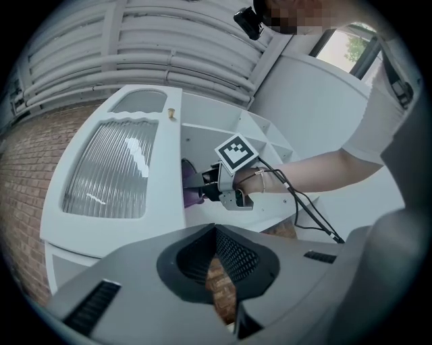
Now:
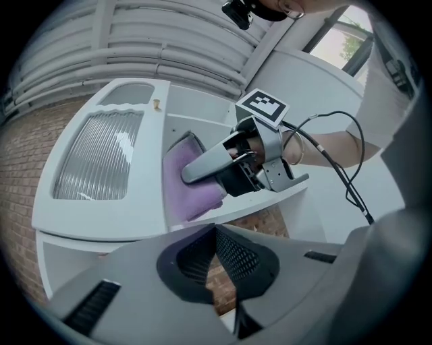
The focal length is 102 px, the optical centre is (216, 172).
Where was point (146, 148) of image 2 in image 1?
[163, 161]
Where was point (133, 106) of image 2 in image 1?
[146, 114]
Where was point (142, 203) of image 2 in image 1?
[162, 221]
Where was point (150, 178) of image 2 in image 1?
[169, 194]
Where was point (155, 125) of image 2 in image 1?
[171, 136]
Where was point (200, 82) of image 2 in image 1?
[210, 89]
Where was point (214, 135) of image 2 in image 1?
hidden
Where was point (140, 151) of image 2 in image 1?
[157, 165]
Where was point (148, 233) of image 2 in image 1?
hidden
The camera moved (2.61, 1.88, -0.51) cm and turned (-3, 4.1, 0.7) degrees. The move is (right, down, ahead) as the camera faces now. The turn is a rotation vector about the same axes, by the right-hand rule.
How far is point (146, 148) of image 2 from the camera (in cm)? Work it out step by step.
In image 1: (163, 161)
Lens distortion: too large to triangulate
Depth: about 17.9 cm
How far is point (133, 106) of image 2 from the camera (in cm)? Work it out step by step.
In image 1: (146, 114)
Lens distortion: too large to triangulate
Depth: about 21.6 cm
